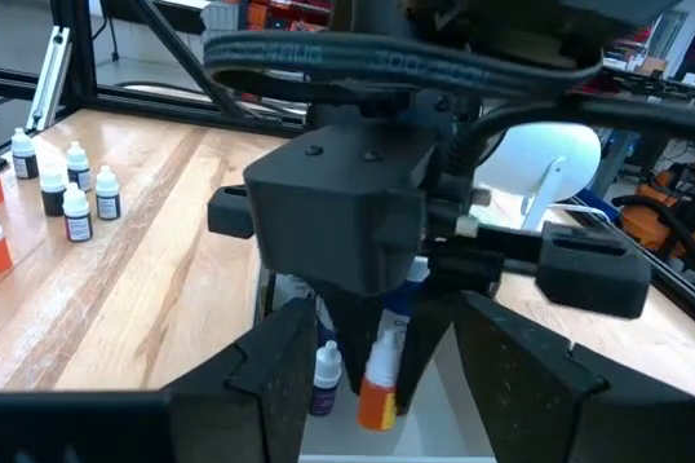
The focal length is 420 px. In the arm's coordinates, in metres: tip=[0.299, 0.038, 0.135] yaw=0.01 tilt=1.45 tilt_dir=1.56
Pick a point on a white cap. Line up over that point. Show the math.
White cap: pixel (328, 357)
Where the gripper would land: (387, 305)
Error right in the picture ≈ -0.006 m
Error up in the picture ≈ 0.078 m (as if seen from straight overhead; perspective puts the point's pixel below the landing spot)
Picture right, in the arm's axes = (cos(yaw), sin(yaw)) = (cos(0.01), sin(0.01)) = (1.000, 0.010)
Picture up, in the arm's axes = (-sin(yaw), cos(yaw)) = (-0.010, 1.000)
Move = error right × picture right + error up × picture up = -0.006 × (1.000, 0.010) + 0.078 × (-0.010, 1.000) = (-0.007, 0.078) m
Goal = tip + move = (0.299, 0.038) + (-0.007, 0.078) = (0.292, 0.116) m
Length of the move = √((-0.007)² + 0.078²) = 0.078 m
Lined up to begin with (within 0.02 m)? 0.078 ≥ 0.02, so no
